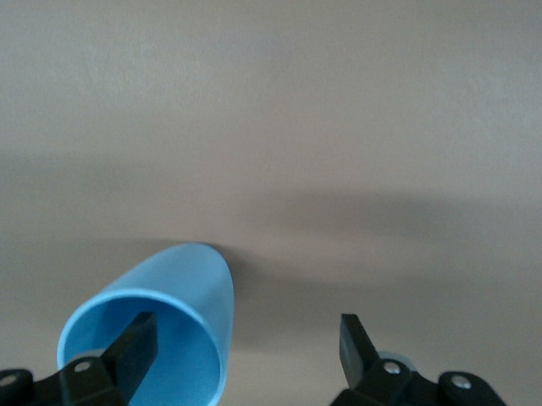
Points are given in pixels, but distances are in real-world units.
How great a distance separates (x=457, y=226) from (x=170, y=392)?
228 millimetres

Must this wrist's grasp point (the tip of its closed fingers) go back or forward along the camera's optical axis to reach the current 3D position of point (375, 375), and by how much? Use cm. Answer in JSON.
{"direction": "back", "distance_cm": 6.2}

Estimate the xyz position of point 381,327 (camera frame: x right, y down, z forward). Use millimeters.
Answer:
(88, 101, 266)

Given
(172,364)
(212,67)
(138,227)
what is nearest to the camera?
(172,364)

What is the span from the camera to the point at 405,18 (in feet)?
0.719

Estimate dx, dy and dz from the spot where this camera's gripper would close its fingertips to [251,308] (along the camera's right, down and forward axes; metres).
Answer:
(-0.006, 0.024, 0.099)

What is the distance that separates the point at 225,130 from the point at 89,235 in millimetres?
133

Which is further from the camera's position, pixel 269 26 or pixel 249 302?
pixel 249 302

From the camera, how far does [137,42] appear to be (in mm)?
223

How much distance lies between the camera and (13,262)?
0.838 feet

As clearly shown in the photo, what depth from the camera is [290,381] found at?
277mm

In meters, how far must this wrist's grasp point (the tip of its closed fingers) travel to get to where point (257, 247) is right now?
0.093

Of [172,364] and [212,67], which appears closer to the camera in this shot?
[172,364]

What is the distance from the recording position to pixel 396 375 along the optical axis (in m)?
0.101

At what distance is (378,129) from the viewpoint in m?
0.234

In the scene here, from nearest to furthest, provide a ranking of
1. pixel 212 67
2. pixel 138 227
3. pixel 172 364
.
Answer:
pixel 172 364 < pixel 212 67 < pixel 138 227

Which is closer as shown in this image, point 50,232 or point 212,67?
point 212,67

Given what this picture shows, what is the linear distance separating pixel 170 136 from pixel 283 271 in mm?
132

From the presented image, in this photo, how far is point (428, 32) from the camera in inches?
8.70

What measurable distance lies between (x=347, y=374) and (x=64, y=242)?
0.230 meters

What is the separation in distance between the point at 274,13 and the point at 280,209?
0.445ft

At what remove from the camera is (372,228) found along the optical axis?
249 mm

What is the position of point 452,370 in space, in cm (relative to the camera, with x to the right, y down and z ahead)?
(15.5, 14.3, 28.0)

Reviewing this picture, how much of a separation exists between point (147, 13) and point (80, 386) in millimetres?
222

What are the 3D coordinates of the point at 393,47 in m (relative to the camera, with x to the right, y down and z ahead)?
(0.082, -0.108, 0.223)

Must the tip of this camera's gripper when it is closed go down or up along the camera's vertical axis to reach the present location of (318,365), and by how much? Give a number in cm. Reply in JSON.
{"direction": "down", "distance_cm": 7.6}

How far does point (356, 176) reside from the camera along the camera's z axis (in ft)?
0.791
